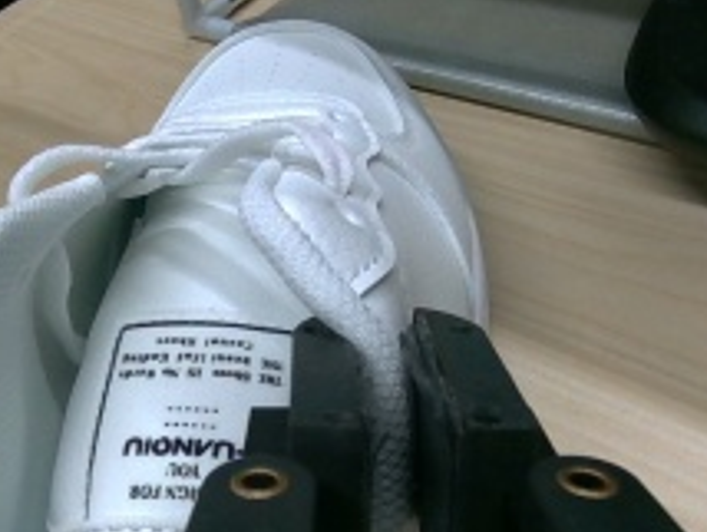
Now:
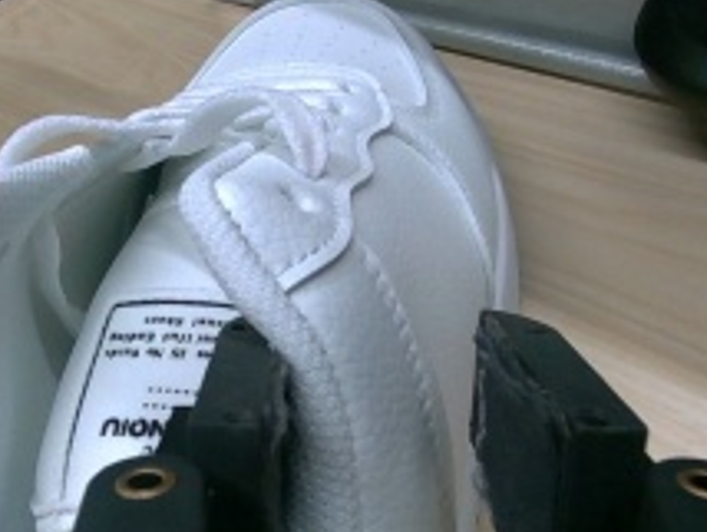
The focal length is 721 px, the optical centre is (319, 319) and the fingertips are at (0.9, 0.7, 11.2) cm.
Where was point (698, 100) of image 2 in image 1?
[693, 147]
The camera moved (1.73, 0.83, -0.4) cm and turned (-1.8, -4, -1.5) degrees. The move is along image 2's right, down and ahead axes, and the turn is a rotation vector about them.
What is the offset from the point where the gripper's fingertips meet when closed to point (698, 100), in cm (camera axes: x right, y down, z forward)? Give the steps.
Same point in image 1: (693, 147)
Lens distortion: small
With the camera's turn undone = (693, 147) rotated by (1.8, 4, 1.5) degrees = (768, 126)
Disparity in x = 768 - 698 = 70 px
Pixels from centre = 768 - 319 = 449 px
Depth = (focal length · move right - pixels from centre · move ahead) / disparity = (721 · 1.73 - 449 · (-0.4)) / 70 = (1247.33 - (-179.6)) / 70 = 1426.93 / 70 = 20.4 cm
Right of the camera = (x - centre x) · depth / focal length = (698 - 319) · 20.4 / 721 = 10.7 cm
Down from the camera = (y - centre y) · depth / focal length = (100 - 319) · 20.4 / 721 = -6.2 cm
Offset = (right, down, depth) - fingertips = (10.7, -6.2, 20.4) - (0.9, 0.7, 11.2) = (9.8, -6.9, 9.2) cm
Would the fingertips close on that exact spot? no
